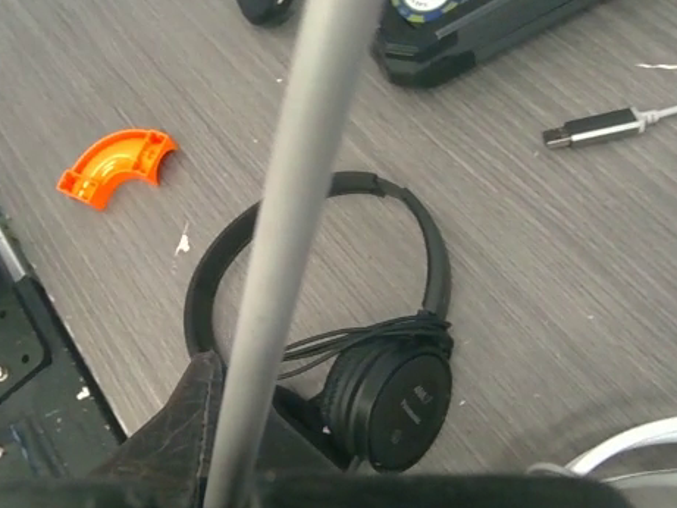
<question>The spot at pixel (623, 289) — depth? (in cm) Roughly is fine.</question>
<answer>35</answer>
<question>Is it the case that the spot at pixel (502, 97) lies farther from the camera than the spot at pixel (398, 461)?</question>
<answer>Yes</answer>
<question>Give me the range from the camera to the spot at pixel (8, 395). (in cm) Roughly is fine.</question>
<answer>40</answer>
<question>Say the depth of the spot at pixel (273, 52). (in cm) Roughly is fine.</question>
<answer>44</answer>
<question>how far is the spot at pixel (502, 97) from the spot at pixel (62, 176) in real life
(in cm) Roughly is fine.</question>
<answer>29</answer>
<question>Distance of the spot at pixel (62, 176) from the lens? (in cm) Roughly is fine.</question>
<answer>43</answer>
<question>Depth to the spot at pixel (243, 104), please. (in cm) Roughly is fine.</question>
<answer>44</answer>
